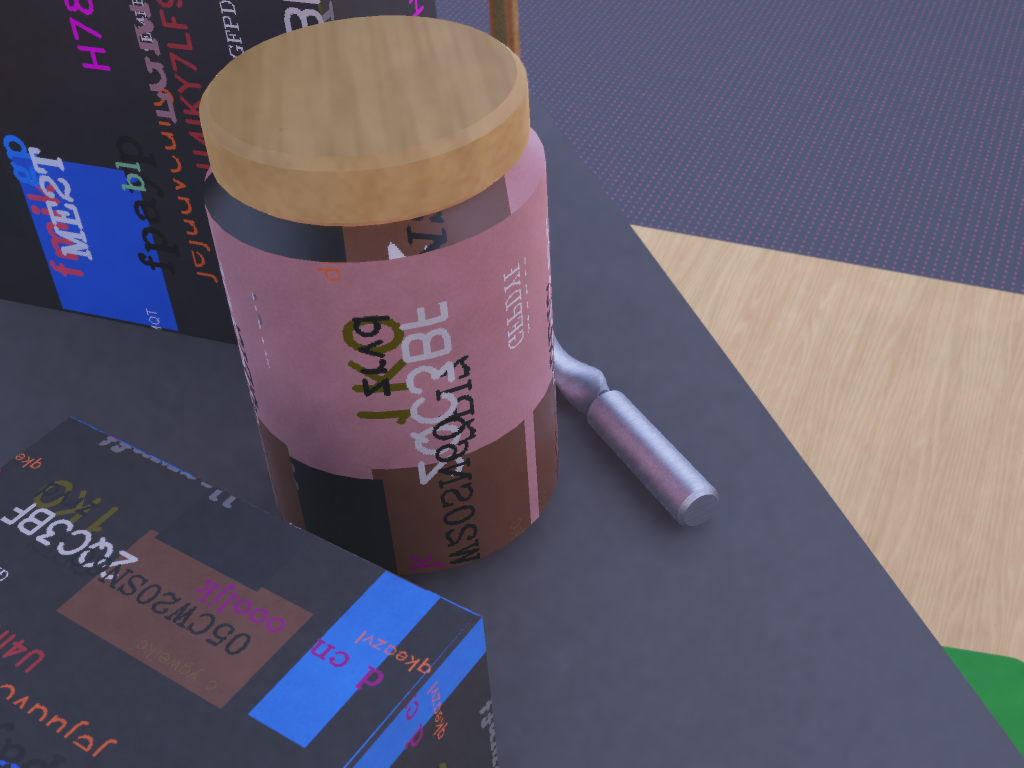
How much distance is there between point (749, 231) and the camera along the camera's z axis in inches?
80.70

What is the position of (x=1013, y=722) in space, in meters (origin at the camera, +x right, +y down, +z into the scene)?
(0.237, 0.160, 0.608)

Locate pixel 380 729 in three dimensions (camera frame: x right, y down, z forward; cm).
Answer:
(-2.0, 5.4, 20.0)

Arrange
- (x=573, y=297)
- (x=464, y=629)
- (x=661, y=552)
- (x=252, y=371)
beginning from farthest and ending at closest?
(x=573, y=297)
(x=661, y=552)
(x=252, y=371)
(x=464, y=629)

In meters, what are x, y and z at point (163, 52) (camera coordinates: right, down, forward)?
(-0.087, -0.083, 0.323)

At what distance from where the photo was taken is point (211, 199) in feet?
0.86

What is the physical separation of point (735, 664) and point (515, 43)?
31.0cm

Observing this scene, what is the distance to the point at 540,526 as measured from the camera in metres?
0.32

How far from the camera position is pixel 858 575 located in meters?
0.30

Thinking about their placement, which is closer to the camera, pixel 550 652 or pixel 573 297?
pixel 550 652

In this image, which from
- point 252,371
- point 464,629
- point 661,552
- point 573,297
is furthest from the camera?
point 573,297

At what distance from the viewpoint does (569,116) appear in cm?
238.2

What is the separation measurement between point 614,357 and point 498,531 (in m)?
0.09

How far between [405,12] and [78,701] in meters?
0.21

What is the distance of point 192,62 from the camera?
32.2 centimetres

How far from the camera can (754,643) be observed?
11.25 inches

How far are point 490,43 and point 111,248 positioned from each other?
0.16m

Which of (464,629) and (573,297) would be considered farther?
(573,297)

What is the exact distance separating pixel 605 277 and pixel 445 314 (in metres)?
0.15

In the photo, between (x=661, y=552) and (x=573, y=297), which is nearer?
(x=661, y=552)

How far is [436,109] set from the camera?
0.813ft

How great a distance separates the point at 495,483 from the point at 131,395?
0.428 feet

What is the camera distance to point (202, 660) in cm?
21.2
